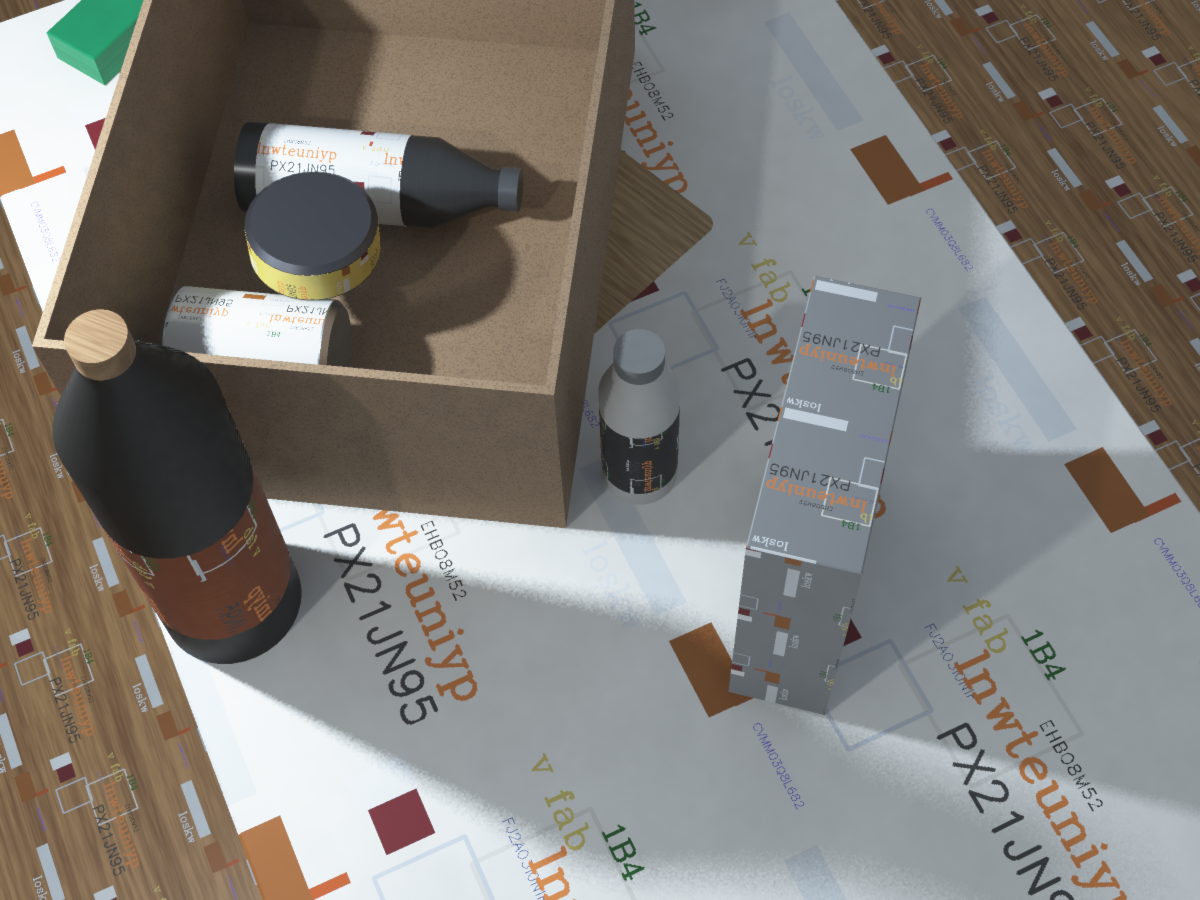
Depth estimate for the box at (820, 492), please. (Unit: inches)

35.3

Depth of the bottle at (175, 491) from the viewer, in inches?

34.9

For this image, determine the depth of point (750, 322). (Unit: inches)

46.9

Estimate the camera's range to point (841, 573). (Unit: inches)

34.6

